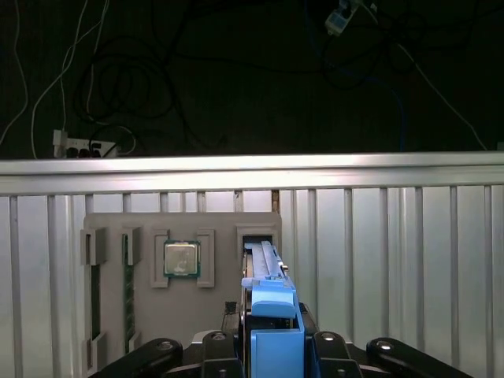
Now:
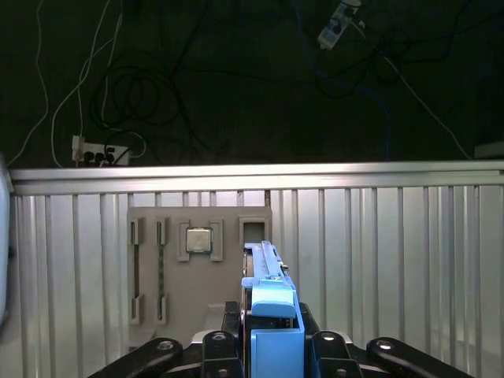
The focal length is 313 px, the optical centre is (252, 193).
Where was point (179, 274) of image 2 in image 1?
[154, 305]
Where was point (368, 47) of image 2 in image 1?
[380, 33]
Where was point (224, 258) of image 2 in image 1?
[216, 283]
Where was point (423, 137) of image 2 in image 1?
[440, 132]
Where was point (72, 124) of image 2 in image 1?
[55, 118]
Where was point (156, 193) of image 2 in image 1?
[124, 194]
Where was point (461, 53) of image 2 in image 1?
[483, 39]
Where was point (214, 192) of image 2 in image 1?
[203, 193]
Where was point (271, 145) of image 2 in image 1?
[273, 140]
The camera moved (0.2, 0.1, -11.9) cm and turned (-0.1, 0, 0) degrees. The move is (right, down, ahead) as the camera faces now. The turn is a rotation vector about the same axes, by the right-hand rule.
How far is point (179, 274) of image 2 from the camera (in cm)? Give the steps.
In image 1: (154, 305)
Lens distortion: small
Corrected for the turn = (154, 305) rotated by (0.1, 0, 0) degrees = (154, 304)
Disparity in y = 304 - 274 = 30 px
Pixels from centre = 304 - 193 = 111 px
Depth = (focal length * move down - pixels from centre * move ahead) / disparity = (313 * 0.1 - 111 * (-11.9)) / 30 = (31.3 - (-1320.9)) / 30 = 1352.2 / 30 = 45.1 cm
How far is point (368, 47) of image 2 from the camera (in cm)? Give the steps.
In image 1: (380, 33)
Lens distortion: small
Corrected for the turn = (380, 33) rotated by (0.1, 0, 0) degrees = (380, 32)
Disparity in y = 32 - 47 = -15 px
Pixels from centre = 32 - 193 = -161 px
Depth = (focal length * move down - pixels from centre * move ahead) / disparity = (313 * 0.1 - (-161) * (-11.9)) / (-15) = (31.3 - 1915.9) / (-15) = -1884.6 / (-15) = 125.6 cm
